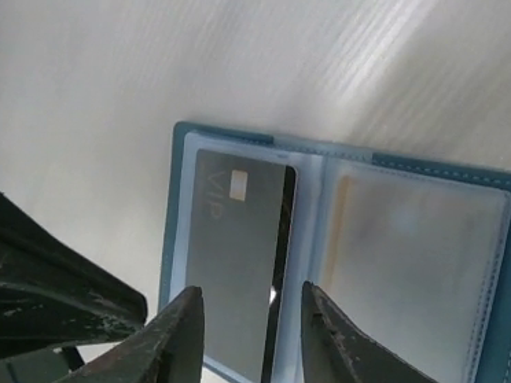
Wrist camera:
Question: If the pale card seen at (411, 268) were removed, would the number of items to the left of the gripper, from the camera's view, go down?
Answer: no

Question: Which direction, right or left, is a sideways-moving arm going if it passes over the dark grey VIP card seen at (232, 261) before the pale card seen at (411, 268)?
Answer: right

